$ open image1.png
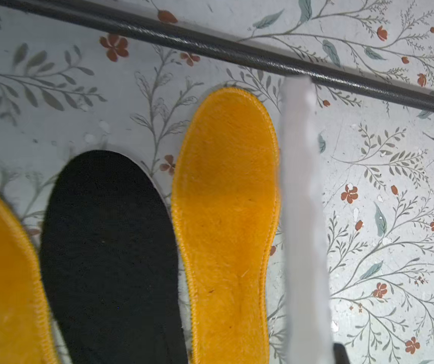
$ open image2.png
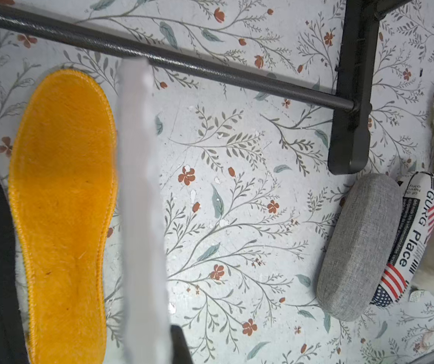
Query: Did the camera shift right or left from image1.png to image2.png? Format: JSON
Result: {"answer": "right"}
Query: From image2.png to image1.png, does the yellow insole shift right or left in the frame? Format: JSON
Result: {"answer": "right"}
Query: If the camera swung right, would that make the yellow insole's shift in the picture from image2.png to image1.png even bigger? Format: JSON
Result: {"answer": "no"}
